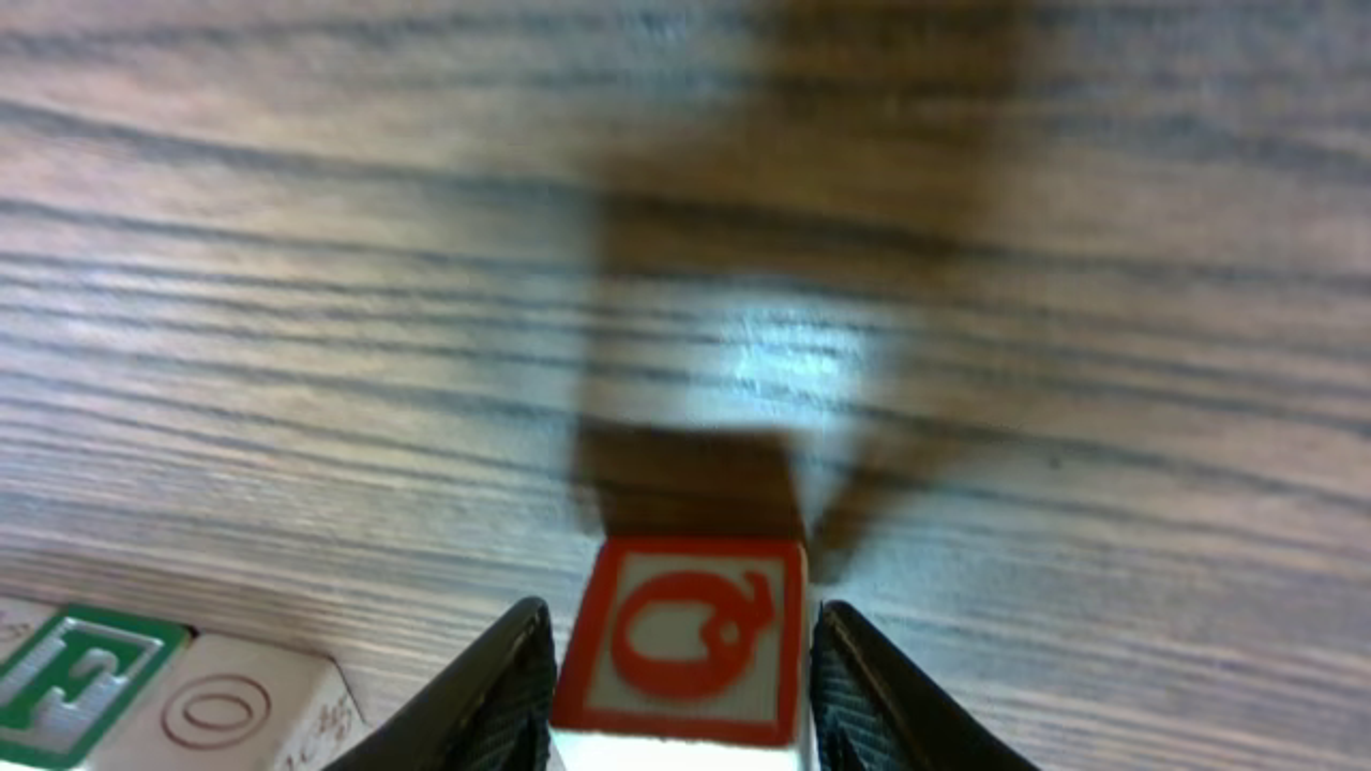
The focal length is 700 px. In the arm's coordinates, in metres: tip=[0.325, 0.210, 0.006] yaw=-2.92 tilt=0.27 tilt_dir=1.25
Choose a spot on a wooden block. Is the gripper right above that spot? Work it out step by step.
Wooden block: at (682, 671)
Going straight down, the gripper lands at: (689, 568)
Gap right in the image ~ 0.002 m
Gap up in the image ~ 0.008 m (measured in the arm's xy plane; from this camera angle, the point appears below the landing spot)
Image right, in the arm's axes = (cos(yaw), sin(yaw)) = (cos(-2.92), sin(-2.92)) = (-0.976, -0.220)
Image up, in the arm's axes = (-sin(yaw), cos(yaw)) = (0.220, -0.976)
Move = gap right * image right + gap up * image up = 0.002 * (-0.976, -0.220) + 0.008 * (0.220, -0.976) = (0.000, -0.008) m
Target = tip + move = (0.325, 0.210) + (0.000, -0.008) = (0.325, 0.202) m
Distance to move = sqrt(0.000**2 + (-0.008)**2) = 0.008 m
Lined up (within 0.02 m)? 0.008 < 0.02, so yes
